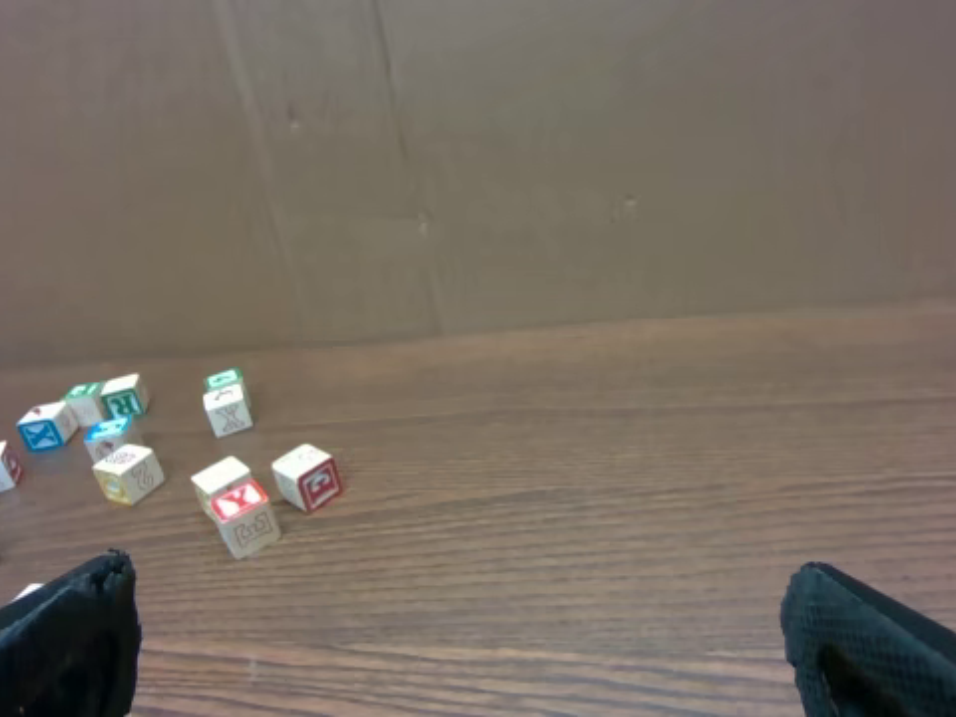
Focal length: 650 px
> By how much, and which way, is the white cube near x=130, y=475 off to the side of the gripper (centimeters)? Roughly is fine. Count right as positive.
-25
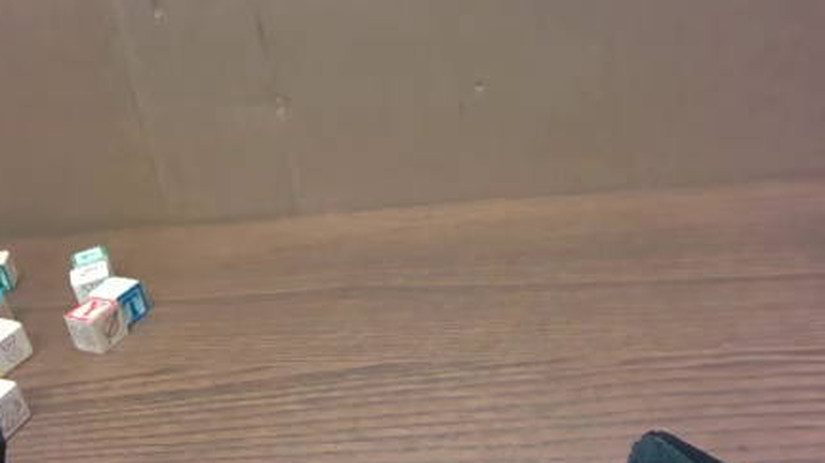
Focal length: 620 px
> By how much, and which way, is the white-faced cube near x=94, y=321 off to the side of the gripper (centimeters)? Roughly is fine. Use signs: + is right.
-18
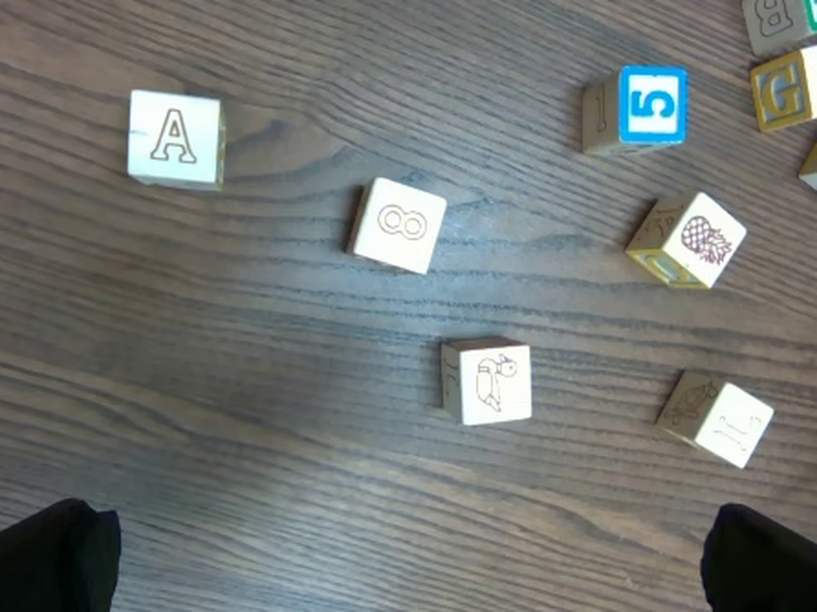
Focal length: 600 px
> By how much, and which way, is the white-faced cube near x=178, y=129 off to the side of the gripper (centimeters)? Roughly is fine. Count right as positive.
-7
